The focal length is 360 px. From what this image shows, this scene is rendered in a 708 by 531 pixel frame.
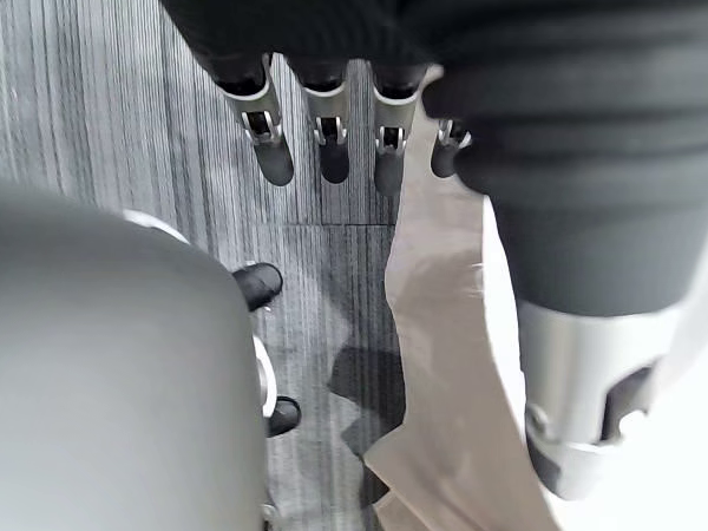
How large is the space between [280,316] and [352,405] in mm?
210

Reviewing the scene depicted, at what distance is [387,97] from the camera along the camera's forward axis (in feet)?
0.443

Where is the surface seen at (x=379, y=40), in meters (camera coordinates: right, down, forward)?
(0.005, -0.041, 0.067)

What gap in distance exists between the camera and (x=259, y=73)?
11.3cm

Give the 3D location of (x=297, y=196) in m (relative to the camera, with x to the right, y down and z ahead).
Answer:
(-0.094, -0.116, 0.614)

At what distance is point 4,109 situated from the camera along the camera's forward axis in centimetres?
56.0

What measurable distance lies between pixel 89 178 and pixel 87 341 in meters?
0.549

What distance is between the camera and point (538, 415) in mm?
72

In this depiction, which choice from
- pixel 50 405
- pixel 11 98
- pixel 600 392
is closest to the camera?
pixel 600 392

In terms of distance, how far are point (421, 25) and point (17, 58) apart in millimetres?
769

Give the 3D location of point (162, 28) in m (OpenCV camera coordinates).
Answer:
(-0.293, -0.362, 0.579)

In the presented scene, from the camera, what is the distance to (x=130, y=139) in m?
0.583

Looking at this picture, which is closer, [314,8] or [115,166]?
[314,8]

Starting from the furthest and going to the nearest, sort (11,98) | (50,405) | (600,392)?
1. (11,98)
2. (50,405)
3. (600,392)

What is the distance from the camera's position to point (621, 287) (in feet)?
0.173

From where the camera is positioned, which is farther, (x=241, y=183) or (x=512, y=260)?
(x=241, y=183)

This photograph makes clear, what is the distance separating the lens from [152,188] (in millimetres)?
589

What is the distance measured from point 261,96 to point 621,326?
122 mm

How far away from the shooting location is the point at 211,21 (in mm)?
74

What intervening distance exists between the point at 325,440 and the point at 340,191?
449 mm

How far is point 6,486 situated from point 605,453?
0.169 meters

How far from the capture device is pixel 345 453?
648 millimetres

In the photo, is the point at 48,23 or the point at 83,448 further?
the point at 48,23
